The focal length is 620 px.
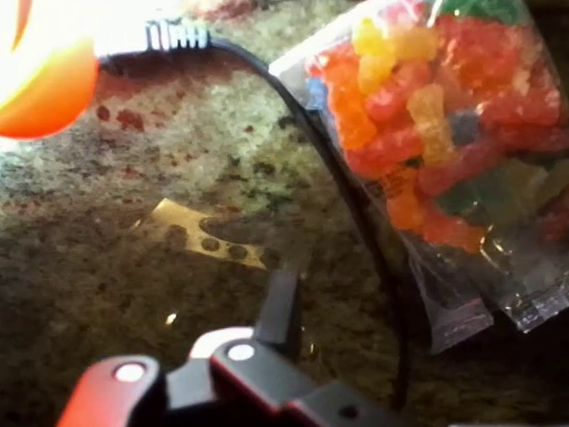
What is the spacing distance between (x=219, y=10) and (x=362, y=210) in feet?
0.310

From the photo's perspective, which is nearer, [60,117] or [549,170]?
[60,117]

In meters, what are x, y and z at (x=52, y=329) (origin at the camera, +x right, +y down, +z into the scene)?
(-0.110, 0.056, 0.309)

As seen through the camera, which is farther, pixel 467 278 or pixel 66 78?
pixel 467 278

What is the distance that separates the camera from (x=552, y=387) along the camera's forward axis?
274mm

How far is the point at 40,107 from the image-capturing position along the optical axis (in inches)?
6.22

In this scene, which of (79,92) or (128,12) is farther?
(128,12)

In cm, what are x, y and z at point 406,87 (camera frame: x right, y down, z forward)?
(4.1, -4.3, 20.8)

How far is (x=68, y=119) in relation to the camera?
16.1 cm

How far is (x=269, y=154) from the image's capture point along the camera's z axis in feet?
0.830

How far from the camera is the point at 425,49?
20.3 centimetres

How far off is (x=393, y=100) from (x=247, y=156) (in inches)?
2.79

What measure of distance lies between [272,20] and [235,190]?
0.070m

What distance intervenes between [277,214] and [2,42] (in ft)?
0.428

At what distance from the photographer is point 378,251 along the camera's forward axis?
0.839 ft

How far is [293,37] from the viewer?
0.233 meters

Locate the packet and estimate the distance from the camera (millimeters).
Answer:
(453, 109), 210 millimeters

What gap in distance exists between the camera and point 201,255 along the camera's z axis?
0.278 metres
